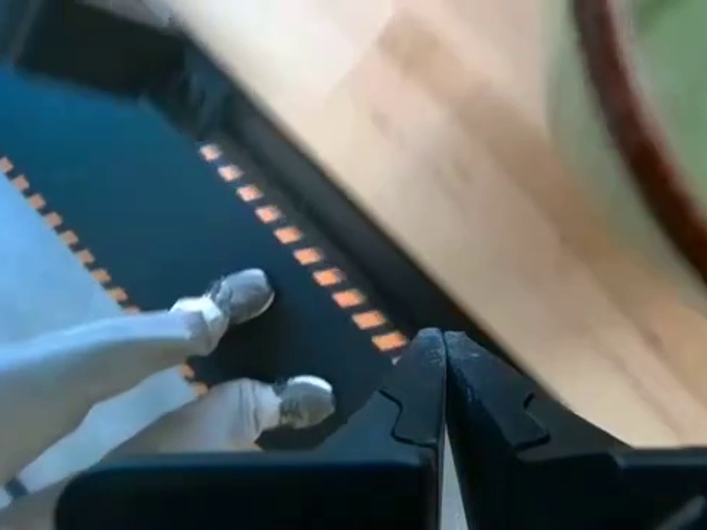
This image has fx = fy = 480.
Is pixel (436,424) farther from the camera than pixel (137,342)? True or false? False.
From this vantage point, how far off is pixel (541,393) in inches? 2.8 in.
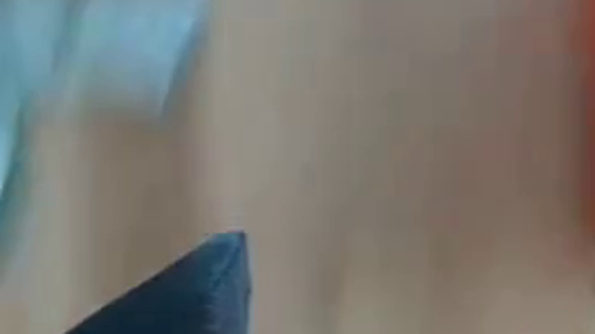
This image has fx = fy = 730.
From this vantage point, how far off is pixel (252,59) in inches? 9.9 in.
